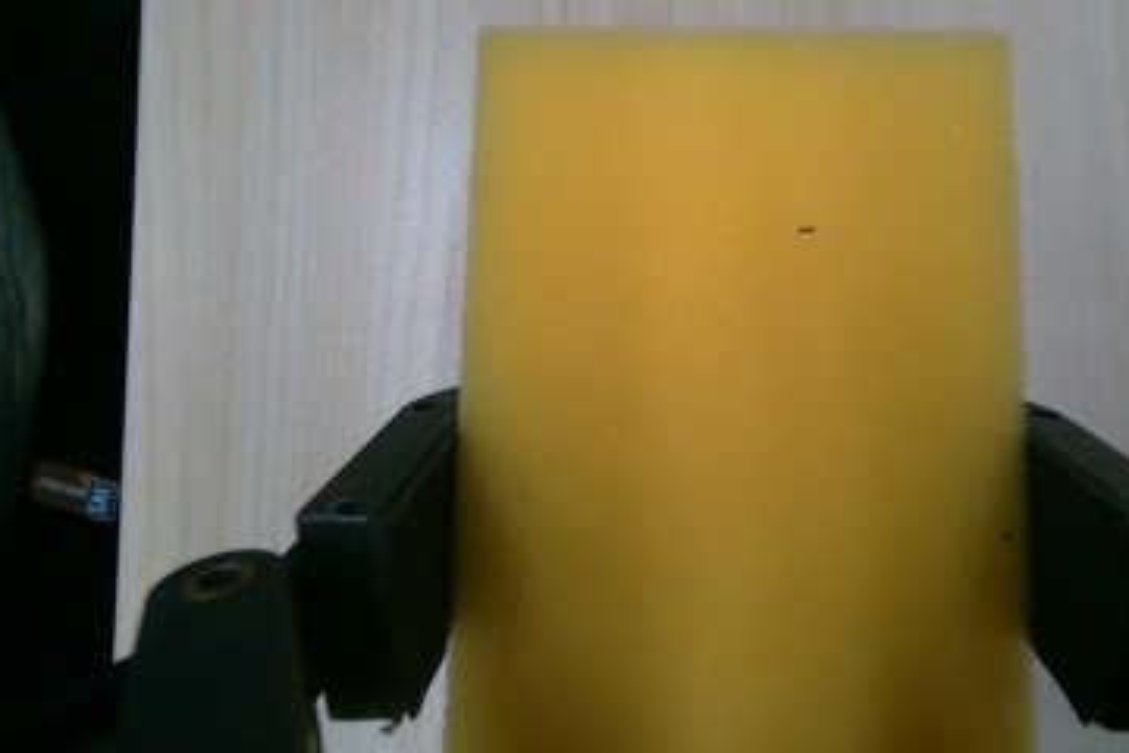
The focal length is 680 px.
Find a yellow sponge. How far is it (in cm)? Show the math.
Position in the image: (741, 563)
Edges: (462, 392), (1017, 392)
Apparent size = 1017 - 462 = 555 px
Actual size ≈ 6.9 cm
Distance from the camera = focal length × actual size / apparent size = 680 × 6.9 / 555 = 8.5 cm
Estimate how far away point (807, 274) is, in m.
0.083
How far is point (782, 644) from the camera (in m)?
0.079
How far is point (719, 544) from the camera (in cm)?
8.0
